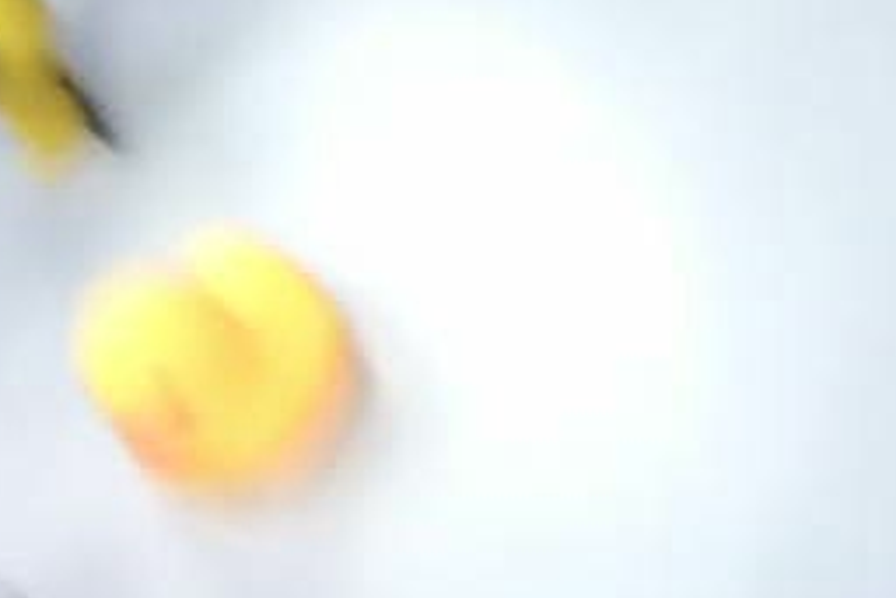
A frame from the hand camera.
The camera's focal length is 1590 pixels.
what is distance of the yellow duck to the camera
Answer in centimetres. Round it. Write numbers in words.
twenty-eight centimetres
Confirm or deny: the yellow duck is wider than 8 centimetres. Answer yes or no.
no
